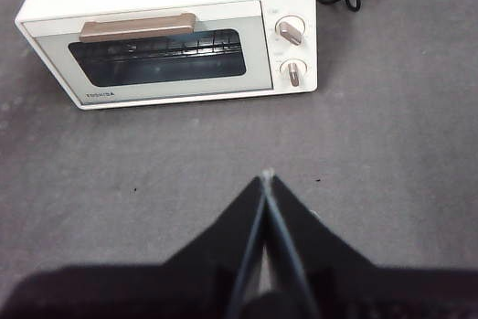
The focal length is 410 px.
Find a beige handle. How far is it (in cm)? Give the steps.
Position in the image: (180, 25)
Edges: (81, 33), (193, 22)
Apparent size = √((193 - 81)² + (33 - 22)²) = 113 px
Actual size ≈ 13.1 cm
Distance from the camera = focal length · actual size / apparent size = 410 · 13.1 / 113 = 47.5 cm
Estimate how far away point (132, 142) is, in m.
0.608
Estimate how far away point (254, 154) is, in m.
0.579
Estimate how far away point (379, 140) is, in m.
0.576
